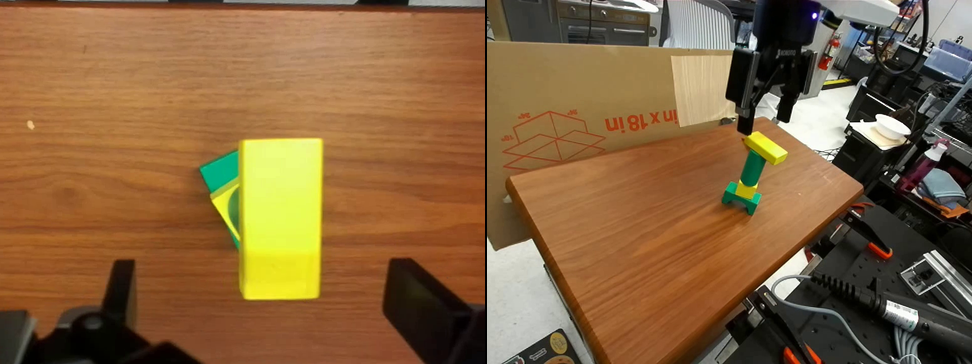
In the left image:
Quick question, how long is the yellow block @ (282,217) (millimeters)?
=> 62 mm
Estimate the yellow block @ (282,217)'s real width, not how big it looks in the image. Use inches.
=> 1.2 in
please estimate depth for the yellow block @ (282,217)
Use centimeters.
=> 17.7 cm
